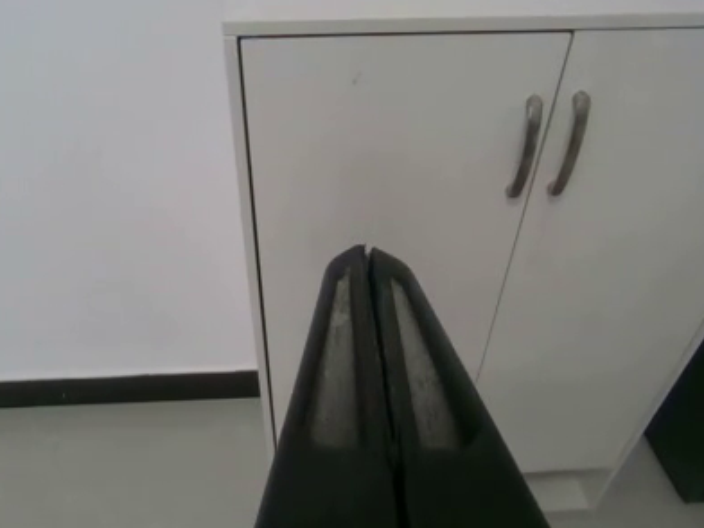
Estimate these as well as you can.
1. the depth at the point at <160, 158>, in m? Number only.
0.796
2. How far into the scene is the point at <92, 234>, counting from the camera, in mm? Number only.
857
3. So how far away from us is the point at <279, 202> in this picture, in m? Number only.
0.508
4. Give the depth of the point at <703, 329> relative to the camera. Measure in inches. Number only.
27.3
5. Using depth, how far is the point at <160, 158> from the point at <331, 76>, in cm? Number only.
42.7
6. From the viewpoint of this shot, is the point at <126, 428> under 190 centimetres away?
yes
